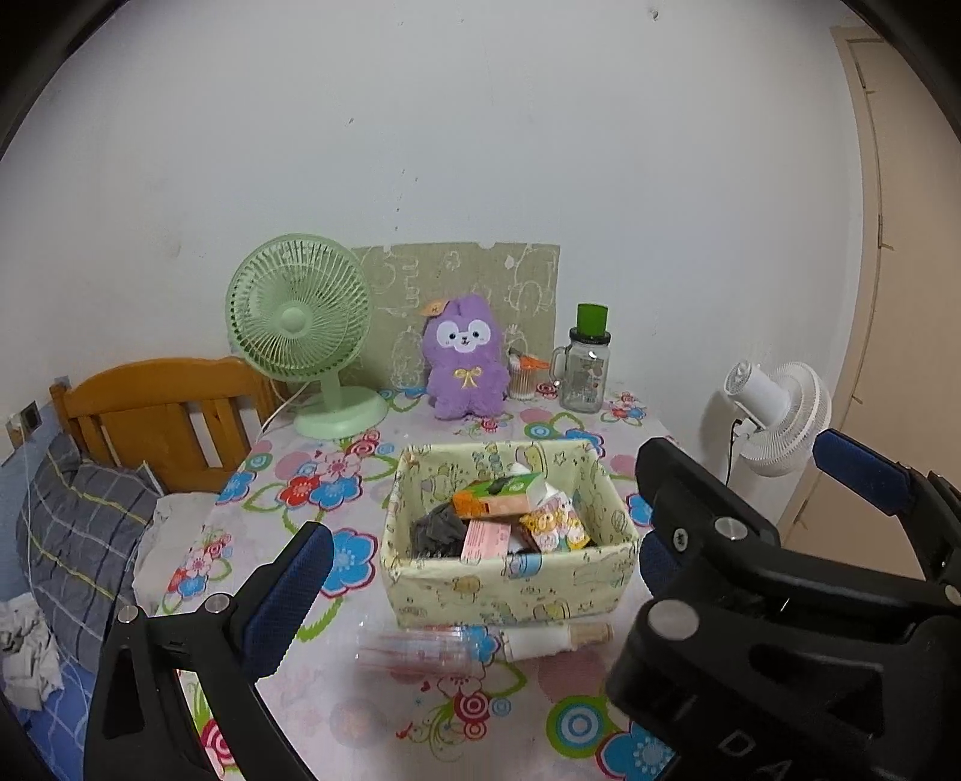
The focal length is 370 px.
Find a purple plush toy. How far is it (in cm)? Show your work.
Pixel: (468, 378)
Endpoints: (427, 361), (501, 353)
Apparent size = √((501 - 427)² + (361 - 353)²) = 74 px
Physical size ≈ 12.5 cm
Depth = focal length · physical size / apparent size = 370 · 12.5 / 74 = 62.5 cm
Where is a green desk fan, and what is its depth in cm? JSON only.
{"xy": [298, 297], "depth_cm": 41.2}
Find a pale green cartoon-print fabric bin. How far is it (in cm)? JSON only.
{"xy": [515, 587], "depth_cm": 25.1}
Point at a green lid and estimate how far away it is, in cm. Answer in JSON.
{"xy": [592, 315], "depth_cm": 56.4}
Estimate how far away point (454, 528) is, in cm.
32.4
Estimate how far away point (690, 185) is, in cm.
56.9
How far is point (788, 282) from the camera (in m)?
0.68
